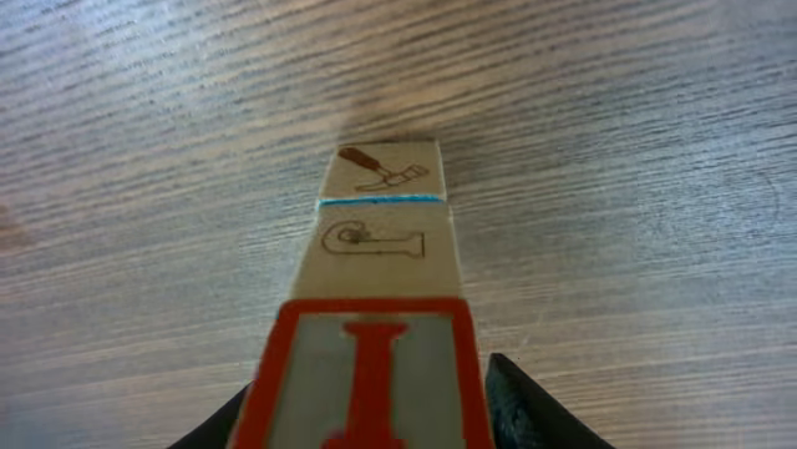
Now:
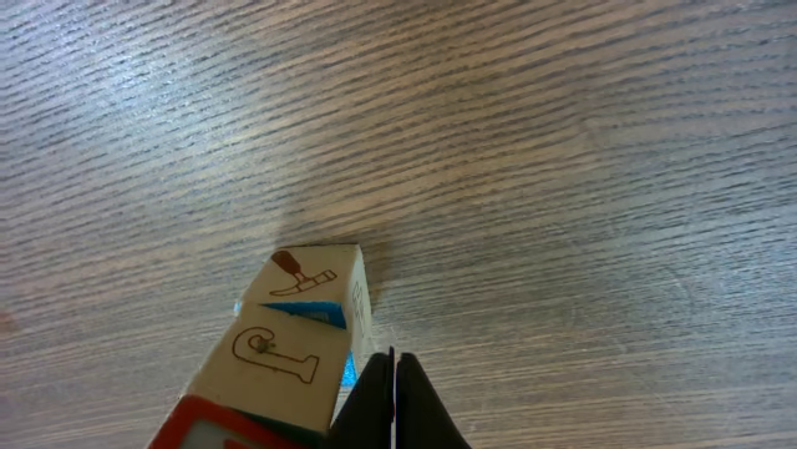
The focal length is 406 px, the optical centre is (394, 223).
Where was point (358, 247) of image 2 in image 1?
[436, 144]
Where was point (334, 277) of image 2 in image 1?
[425, 172]
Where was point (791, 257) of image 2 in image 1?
out of view
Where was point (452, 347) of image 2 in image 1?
[520, 258]
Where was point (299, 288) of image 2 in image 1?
[388, 183]
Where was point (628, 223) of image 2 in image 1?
[740, 120]
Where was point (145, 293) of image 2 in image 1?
[180, 201]
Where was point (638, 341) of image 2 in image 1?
[713, 251]
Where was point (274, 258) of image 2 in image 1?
[343, 155]
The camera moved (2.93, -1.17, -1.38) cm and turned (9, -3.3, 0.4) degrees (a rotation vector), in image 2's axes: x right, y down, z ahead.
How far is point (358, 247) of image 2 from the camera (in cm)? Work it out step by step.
Same point in image 1: (436, 144)
Lens distortion: small
With the camera's turn undone = (436, 144) rotated by (-9, 3.3, -0.4) degrees = (459, 208)
Disparity in x = 459 - 358 = 101 px
Pixels from centre = 459 - 394 = 65 px
Depth = (focal length * move right - pixels from centre * move ahead) / disparity = (406 * 2.93 - 65 * (-1.38)) / 101 = (1189.58 - (-89.7)) / 101 = 1279.28 / 101 = 12.7 cm
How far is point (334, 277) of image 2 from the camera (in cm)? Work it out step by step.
Same point in image 1: (425, 172)
Lens distortion: small
With the camera's turn undone = (425, 172) rotated by (-9, 3.3, -0.4) degrees = (448, 236)
Disparity in x = 448 - 334 = 114 px
Pixels from centre = 448 - 394 = 54 px
Depth = (focal length * move right - pixels from centre * move ahead) / disparity = (406 * 2.93 - 54 * (-1.38)) / 114 = (1189.58 - (-74.52)) / 114 = 1264.1 / 114 = 11.1 cm
